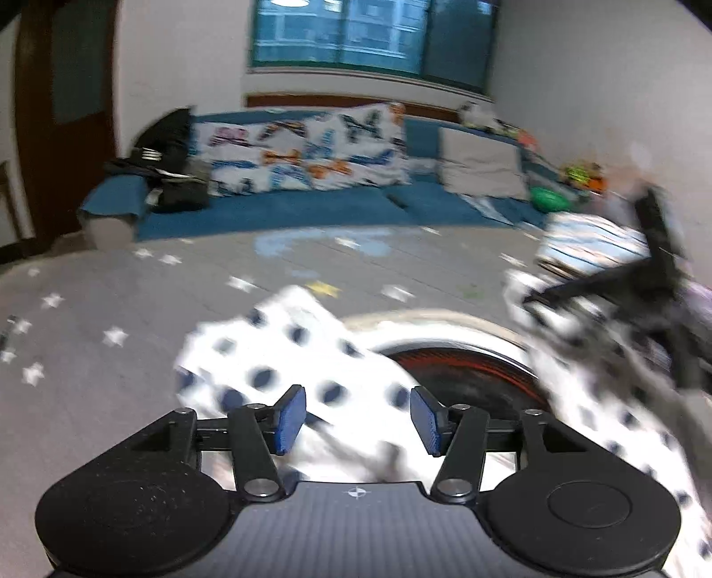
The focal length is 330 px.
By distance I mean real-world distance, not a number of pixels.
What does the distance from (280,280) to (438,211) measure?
129.7 centimetres

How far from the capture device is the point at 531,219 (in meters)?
1.57

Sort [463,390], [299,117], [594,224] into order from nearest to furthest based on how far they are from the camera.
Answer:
[463,390]
[594,224]
[299,117]

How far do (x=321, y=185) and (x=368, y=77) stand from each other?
123.1 cm

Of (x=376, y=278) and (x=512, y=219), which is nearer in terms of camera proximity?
(x=376, y=278)

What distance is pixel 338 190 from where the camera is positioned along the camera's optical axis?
154.2 centimetres

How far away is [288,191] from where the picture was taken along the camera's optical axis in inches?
57.41

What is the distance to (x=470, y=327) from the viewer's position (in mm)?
306

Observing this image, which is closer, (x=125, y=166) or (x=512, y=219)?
(x=125, y=166)

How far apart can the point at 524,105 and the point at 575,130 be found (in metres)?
0.58

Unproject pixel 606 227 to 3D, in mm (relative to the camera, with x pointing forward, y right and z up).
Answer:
(450, 434, 152)

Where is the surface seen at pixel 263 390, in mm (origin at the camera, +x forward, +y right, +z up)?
(214, -65, -51)

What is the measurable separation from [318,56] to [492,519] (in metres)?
2.82

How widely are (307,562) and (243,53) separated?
6.721 feet

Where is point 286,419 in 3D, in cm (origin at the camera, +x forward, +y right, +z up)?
(11.0, -2.5, -3.7)

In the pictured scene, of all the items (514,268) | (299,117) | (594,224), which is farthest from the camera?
(299,117)

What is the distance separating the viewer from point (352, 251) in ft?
1.29

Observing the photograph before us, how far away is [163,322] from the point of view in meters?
0.26

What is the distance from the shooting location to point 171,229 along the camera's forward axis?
42.28 inches

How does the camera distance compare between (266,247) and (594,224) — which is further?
(594,224)

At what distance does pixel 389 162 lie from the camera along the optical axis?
1.68 meters

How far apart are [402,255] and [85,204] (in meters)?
1.21

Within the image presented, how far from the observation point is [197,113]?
57.36 inches
